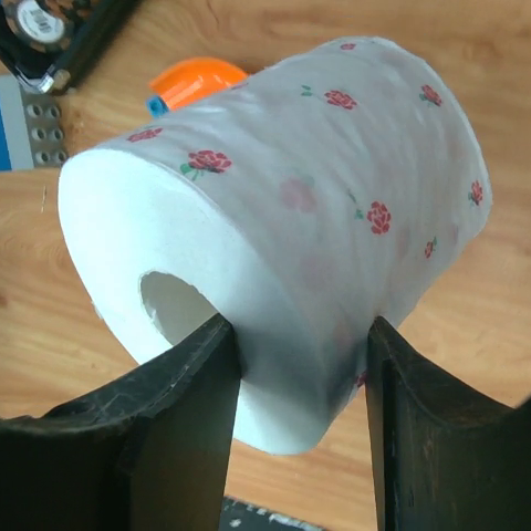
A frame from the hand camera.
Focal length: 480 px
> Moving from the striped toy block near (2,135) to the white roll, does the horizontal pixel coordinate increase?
yes
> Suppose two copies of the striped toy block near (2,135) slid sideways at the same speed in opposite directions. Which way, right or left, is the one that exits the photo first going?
left
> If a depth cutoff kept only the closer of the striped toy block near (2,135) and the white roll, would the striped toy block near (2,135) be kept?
no
